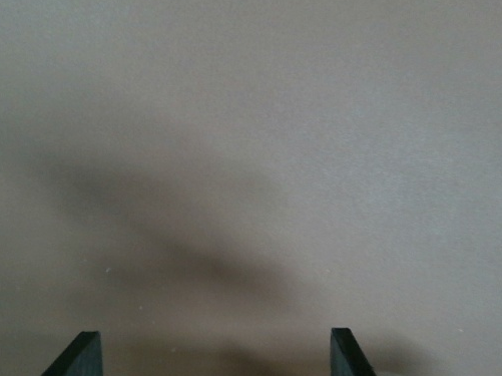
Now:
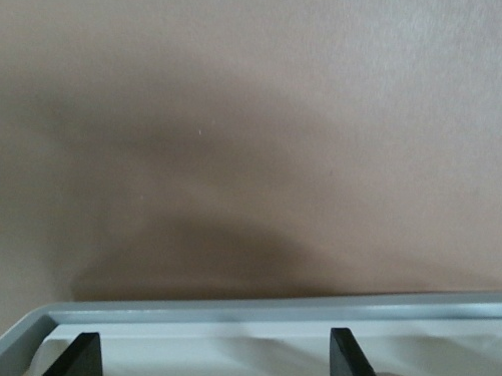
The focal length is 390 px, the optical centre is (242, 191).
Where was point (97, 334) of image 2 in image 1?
on the gripper
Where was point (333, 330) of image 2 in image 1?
on the gripper
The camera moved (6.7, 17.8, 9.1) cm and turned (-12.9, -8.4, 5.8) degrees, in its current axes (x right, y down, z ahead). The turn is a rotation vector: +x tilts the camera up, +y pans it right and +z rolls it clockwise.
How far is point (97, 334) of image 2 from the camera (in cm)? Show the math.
Same point in image 1: it moves with the camera, so can't triangulate
Depth ≈ 14.6 cm
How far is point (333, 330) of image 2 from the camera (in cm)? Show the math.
Same point in image 1: it moves with the camera, so can't triangulate
Depth ≈ 14.6 cm
